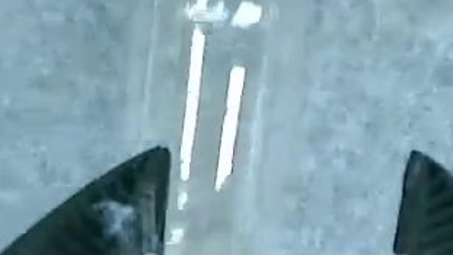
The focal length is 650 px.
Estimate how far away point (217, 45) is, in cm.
18.1
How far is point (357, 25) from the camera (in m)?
0.180
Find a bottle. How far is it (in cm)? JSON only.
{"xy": [217, 83], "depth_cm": 18.5}
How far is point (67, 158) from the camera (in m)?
0.192
